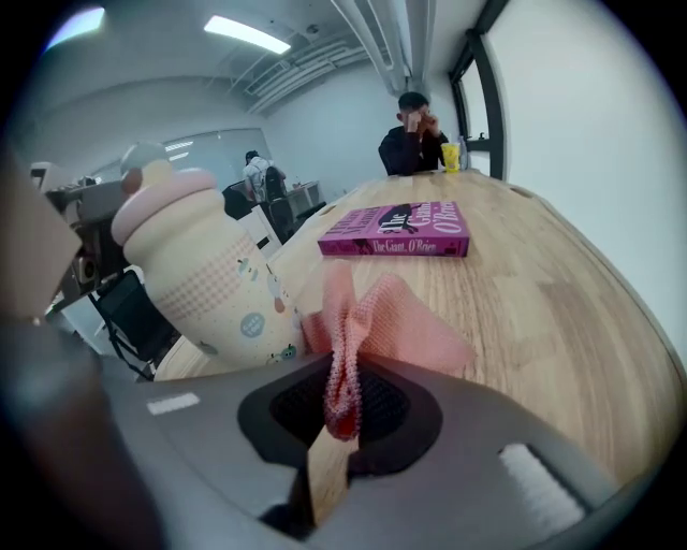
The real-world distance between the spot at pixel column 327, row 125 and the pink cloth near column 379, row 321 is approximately 3.66 m.
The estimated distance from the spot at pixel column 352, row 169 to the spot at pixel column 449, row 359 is 3.46 m.
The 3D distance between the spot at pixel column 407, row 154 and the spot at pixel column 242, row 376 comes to 1.09 m.
